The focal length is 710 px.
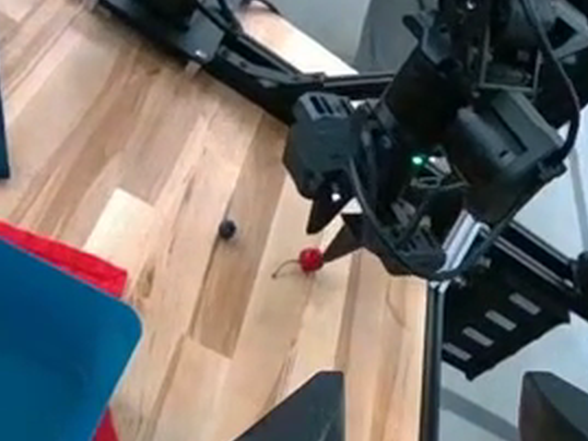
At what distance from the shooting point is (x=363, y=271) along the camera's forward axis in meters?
0.70

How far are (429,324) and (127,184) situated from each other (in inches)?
12.64

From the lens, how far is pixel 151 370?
507mm

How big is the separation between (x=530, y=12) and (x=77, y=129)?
36.8 cm

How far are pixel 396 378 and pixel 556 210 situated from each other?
8.517 ft

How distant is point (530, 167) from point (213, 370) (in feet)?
0.89

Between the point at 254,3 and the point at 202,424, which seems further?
the point at 254,3

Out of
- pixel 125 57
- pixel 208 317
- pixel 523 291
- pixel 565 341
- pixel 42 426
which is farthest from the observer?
pixel 565 341

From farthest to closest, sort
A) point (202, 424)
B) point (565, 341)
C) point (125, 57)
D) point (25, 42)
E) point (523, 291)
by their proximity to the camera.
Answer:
1. point (565, 341)
2. point (523, 291)
3. point (125, 57)
4. point (25, 42)
5. point (202, 424)

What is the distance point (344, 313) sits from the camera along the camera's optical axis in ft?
2.13

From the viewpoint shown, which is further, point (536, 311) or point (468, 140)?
point (536, 311)

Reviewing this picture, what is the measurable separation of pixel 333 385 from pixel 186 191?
54.8 centimetres

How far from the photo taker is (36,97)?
606 millimetres

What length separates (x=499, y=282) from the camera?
0.86m

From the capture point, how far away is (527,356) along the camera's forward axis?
236.5 centimetres

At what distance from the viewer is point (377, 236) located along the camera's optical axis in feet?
1.61

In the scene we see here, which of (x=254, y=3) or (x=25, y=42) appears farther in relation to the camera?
(x=254, y=3)

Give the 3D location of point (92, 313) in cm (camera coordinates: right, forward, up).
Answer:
(-12.1, 44.5, -5.7)

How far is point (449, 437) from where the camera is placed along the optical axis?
186.9 centimetres

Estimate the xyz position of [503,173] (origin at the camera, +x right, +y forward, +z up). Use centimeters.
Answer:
(13.9, 46.0, 3.1)

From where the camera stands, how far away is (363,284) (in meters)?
0.69

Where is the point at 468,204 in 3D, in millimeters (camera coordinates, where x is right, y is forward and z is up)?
(123, 489, 11)

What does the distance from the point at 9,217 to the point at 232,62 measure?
0.31 m
